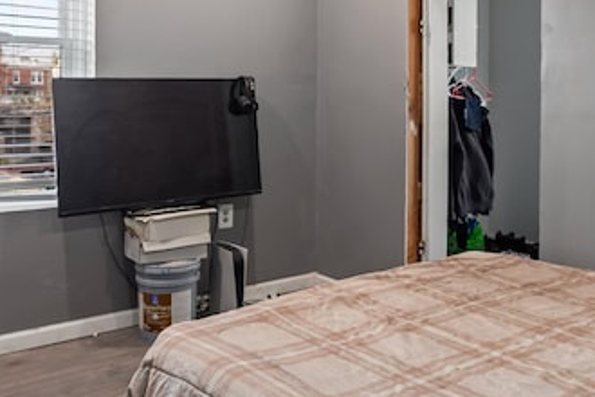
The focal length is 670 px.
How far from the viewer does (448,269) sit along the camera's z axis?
266 centimetres

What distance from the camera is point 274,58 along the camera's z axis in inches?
162

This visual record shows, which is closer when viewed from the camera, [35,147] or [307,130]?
[35,147]

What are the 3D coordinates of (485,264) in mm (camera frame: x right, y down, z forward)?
(769, 263, 2734)

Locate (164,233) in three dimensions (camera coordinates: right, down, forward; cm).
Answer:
(-66, 17, 346)

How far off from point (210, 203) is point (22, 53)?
1.29 meters

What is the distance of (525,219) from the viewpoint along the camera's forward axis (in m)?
5.08

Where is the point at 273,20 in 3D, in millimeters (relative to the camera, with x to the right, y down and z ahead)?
(-148, -1101, 4081)

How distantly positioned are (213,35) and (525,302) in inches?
95.2

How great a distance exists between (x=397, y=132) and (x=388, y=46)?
0.50m

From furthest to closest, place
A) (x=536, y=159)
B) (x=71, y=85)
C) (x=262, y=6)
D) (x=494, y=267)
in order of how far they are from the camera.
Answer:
(x=536, y=159) → (x=262, y=6) → (x=71, y=85) → (x=494, y=267)

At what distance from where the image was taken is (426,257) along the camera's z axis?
390 cm

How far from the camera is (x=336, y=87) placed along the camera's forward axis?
4.18m

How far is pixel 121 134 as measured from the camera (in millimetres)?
3391

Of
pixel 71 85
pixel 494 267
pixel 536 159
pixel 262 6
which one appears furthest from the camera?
pixel 536 159

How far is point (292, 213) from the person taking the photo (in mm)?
4316

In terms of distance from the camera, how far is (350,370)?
67.5 inches

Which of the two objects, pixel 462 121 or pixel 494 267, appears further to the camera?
pixel 462 121

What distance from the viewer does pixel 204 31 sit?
12.5ft

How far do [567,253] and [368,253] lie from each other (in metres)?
1.33

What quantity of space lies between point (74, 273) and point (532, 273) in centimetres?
228

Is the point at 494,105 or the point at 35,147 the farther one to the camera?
the point at 494,105

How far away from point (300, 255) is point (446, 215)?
3.25ft
